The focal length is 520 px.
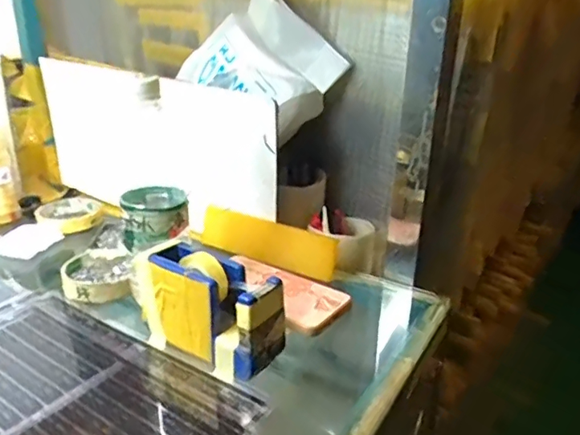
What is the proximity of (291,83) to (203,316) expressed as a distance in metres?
0.330

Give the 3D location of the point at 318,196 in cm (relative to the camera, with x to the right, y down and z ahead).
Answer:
(3.8, -2.8, 69.3)

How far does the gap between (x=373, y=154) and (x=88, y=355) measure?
39.8 centimetres

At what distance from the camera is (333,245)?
604 mm

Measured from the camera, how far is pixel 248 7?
0.719 m

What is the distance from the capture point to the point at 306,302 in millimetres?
532

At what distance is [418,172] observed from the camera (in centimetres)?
55.4

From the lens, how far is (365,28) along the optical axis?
0.636 metres

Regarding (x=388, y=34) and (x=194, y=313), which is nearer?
(x=194, y=313)

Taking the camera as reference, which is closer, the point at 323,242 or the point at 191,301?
the point at 191,301

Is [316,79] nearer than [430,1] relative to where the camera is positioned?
No

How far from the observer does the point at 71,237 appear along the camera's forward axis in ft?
2.359

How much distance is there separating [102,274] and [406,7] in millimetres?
452

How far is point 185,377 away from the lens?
17.18 inches

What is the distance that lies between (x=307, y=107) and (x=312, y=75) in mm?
40

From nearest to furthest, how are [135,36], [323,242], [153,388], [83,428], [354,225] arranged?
1. [83,428]
2. [153,388]
3. [323,242]
4. [354,225]
5. [135,36]

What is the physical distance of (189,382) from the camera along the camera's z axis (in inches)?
16.99

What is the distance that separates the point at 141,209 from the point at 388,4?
1.202 feet

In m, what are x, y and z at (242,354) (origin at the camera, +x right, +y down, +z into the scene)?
(-0.039, 0.110, 0.423)

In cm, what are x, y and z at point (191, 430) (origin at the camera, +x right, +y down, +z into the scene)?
(-7.1, 15.5, 38.1)

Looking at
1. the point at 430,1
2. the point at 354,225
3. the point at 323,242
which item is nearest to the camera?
the point at 430,1

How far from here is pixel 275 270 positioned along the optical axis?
605 mm

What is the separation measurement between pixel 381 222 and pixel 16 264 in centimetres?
46.4
